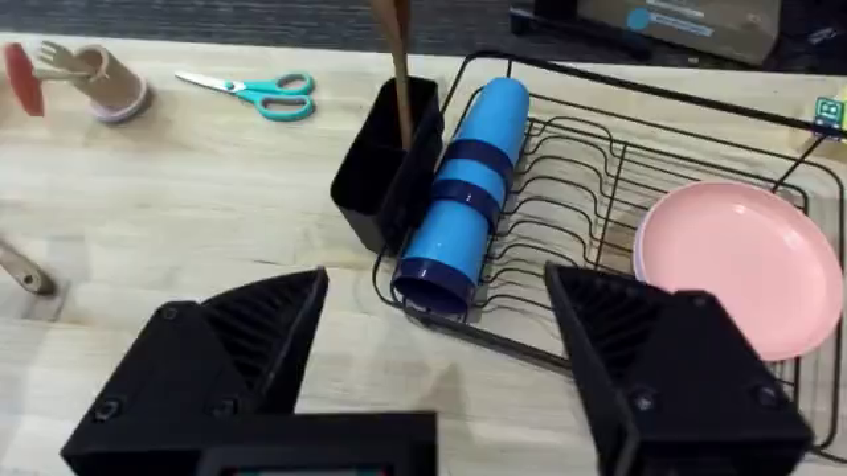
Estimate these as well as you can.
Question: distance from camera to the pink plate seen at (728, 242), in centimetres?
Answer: 48.3 centimetres

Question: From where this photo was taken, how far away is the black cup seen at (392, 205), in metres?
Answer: 0.428 metres

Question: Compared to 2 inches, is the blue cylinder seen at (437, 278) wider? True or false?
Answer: true

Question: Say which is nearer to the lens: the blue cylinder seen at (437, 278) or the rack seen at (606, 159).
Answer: the blue cylinder

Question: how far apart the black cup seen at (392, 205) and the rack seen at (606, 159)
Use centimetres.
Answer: 28.3 centimetres

